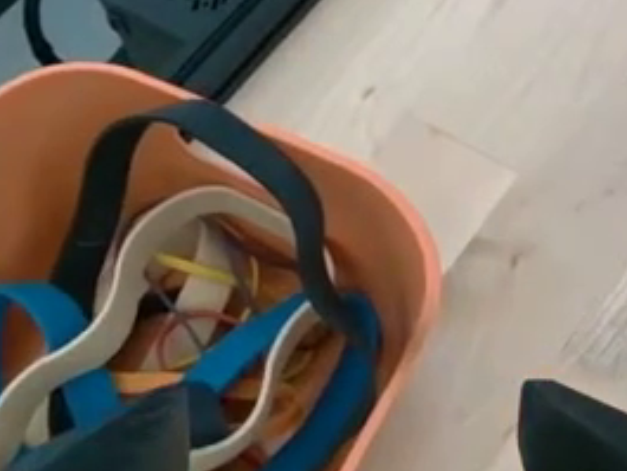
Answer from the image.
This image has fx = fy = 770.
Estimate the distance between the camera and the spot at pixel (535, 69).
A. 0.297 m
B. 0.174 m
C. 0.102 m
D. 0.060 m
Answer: A
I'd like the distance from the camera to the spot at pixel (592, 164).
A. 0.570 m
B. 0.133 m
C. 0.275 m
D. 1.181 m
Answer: C
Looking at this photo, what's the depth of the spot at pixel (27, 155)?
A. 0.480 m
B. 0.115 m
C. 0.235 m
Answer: C
